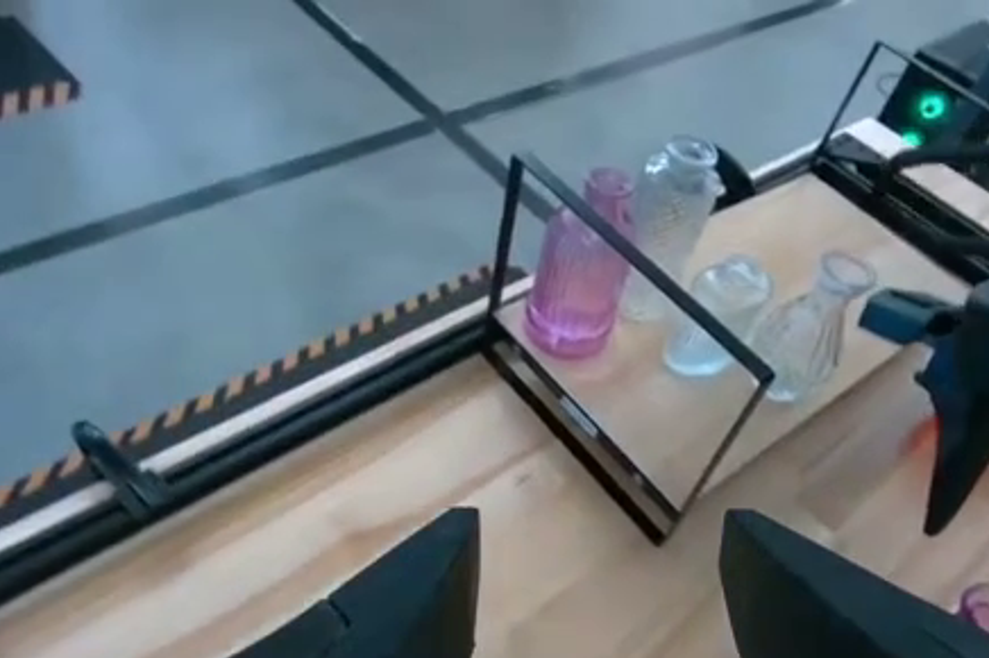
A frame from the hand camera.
Input: distance from fingertips to the ribbed pink vase located at (572, 307) in centimeters? Just the number.
Output: 39.3
